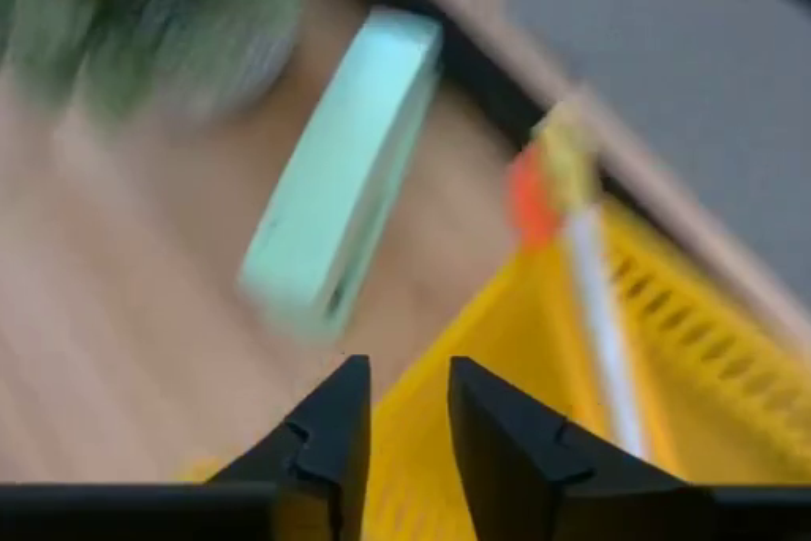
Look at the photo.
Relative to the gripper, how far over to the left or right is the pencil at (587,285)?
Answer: I'd say 0.048 metres right.
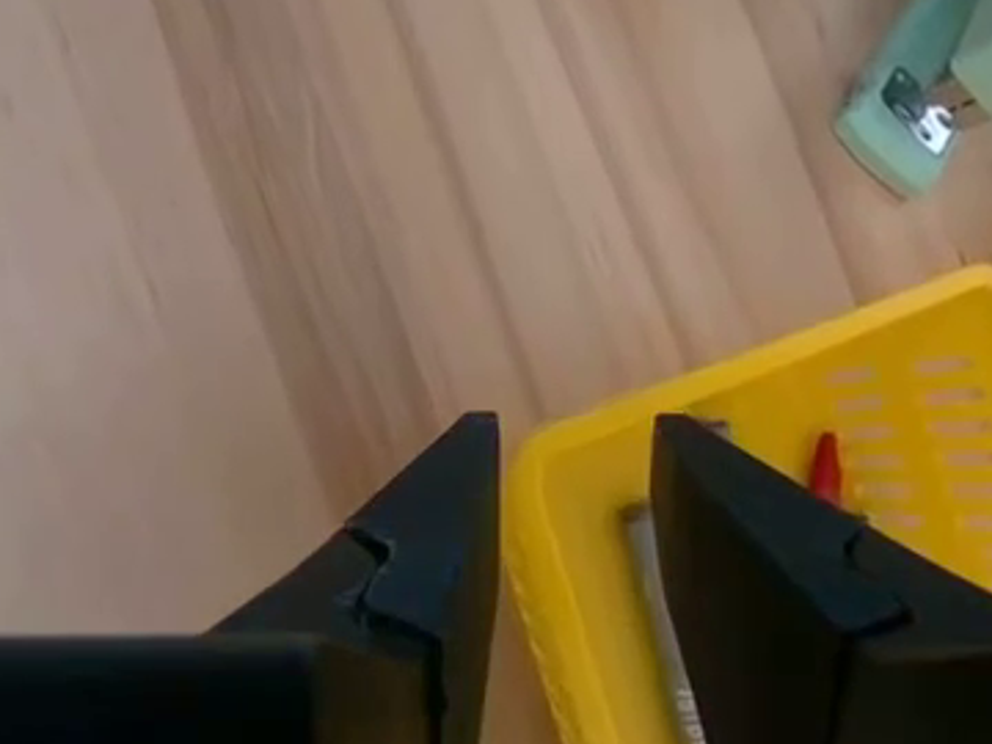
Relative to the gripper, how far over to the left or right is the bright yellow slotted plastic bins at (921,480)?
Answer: I'd say 0.085 metres right.
